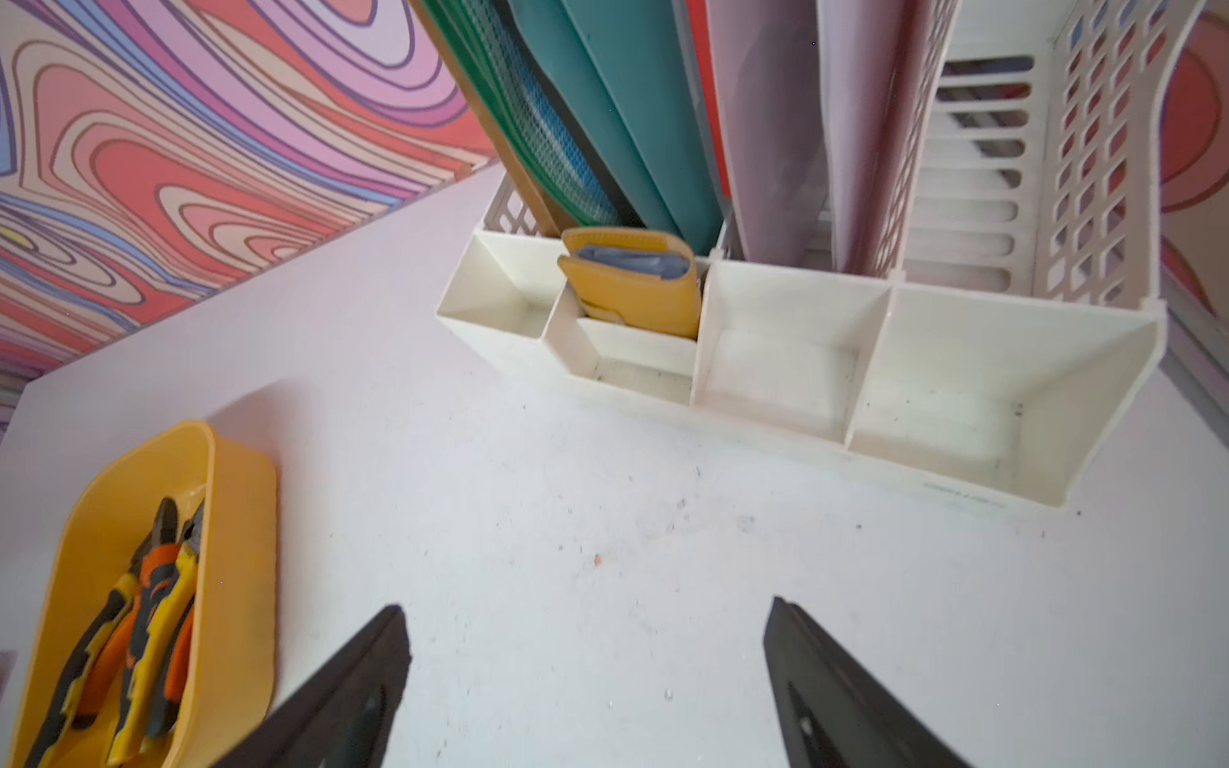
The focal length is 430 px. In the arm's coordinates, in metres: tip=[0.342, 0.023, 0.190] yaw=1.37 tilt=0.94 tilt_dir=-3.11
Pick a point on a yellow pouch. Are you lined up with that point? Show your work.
Yellow pouch: at (632, 280)
Going straight down, the gripper lands at: (690, 614)
Error right in the image: about -0.005 m
Error up in the image: about 0.140 m
Image right, in the arm's axes = (cos(yaw), sin(yaw)) = (cos(1.37), sin(1.37)) = (0.199, 0.980)
Image up, in the arm's axes = (-sin(yaw), cos(yaw)) = (-0.980, 0.199)
Move = error right * image right + error up * image up = -0.005 * (0.199, 0.980) + 0.140 * (-0.980, 0.199) = (-0.138, 0.023) m
Target = tip + move = (0.342, 0.023) + (-0.138, 0.023) = (0.204, 0.046) m
Distance to move = sqrt((-0.138)^2 + 0.023^2) = 0.140 m
Lined up (within 0.02 m)? 0.140 >= 0.02, so no
